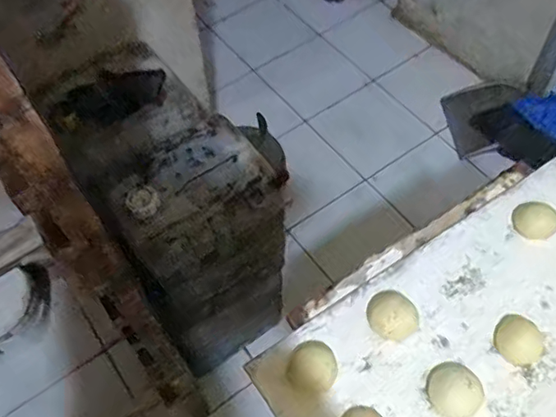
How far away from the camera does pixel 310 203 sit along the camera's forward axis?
176.0cm

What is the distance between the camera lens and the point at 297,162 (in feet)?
6.085

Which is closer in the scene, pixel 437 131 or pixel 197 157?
pixel 197 157

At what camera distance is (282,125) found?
193.4 centimetres

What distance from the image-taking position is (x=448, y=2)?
2002 millimetres

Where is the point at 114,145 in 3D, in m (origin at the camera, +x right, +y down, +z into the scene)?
(-0.308, -0.118, 1.032)

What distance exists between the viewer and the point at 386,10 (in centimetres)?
229.6

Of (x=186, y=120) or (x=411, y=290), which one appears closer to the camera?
(x=411, y=290)

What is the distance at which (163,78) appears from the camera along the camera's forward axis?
1.104m

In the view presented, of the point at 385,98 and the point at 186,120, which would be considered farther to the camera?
the point at 385,98

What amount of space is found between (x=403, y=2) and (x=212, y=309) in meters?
1.577

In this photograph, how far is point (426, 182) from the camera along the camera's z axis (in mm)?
1788

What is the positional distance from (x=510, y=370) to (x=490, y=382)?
0.087 feet

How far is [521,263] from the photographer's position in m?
0.693

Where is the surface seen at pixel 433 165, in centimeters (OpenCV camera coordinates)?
(50.4, -14.0, 182.9)

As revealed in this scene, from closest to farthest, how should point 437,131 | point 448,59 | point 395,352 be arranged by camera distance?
point 395,352, point 437,131, point 448,59

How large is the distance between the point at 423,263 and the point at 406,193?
1.102 metres

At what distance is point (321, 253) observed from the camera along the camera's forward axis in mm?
1615

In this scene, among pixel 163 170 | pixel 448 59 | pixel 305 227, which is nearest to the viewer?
pixel 163 170

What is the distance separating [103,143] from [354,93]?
1199 mm

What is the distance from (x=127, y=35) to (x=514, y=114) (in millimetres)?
1234

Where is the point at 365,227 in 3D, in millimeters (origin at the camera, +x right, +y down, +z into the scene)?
(264, 59, 1701)

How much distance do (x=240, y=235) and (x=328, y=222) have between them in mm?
742
